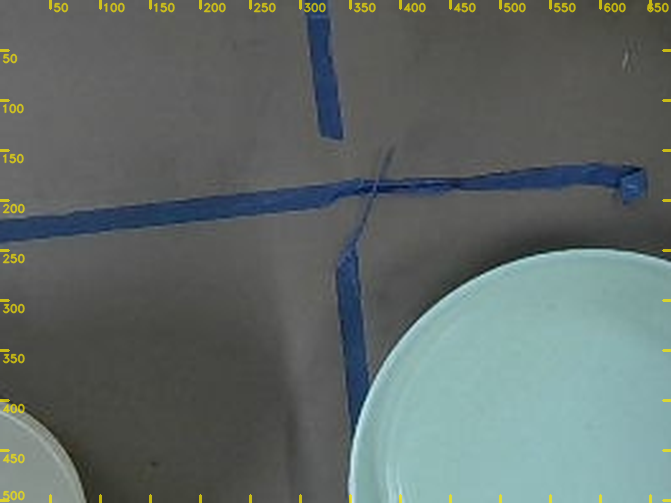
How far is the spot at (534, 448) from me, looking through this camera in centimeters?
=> Approximately 52.5 centimeters
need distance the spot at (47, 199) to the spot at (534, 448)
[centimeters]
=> Approximately 23.8 centimeters
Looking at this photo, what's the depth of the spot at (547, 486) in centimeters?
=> Approximately 52.8 centimeters
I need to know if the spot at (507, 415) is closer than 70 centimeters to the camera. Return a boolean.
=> True
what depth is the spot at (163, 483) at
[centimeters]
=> Approximately 53.4 centimeters
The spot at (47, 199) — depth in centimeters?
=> Approximately 51.3 centimeters
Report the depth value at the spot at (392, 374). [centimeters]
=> Approximately 50.9 centimeters
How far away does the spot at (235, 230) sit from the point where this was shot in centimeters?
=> Approximately 51.6 centimeters
